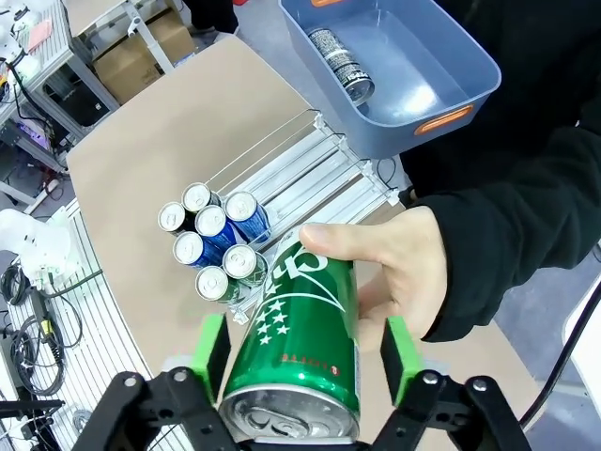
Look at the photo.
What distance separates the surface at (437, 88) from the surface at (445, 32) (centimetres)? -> That's roughly 8.6cm.
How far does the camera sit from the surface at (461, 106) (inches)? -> I'd estimate 13.1in.
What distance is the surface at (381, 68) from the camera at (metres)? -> I'd estimate 0.446m.
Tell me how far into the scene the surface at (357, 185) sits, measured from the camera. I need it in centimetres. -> Somewhere near 64.8cm.
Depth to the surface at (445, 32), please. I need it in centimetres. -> 38.2cm, roughly.
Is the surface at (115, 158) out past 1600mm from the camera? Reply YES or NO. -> NO.
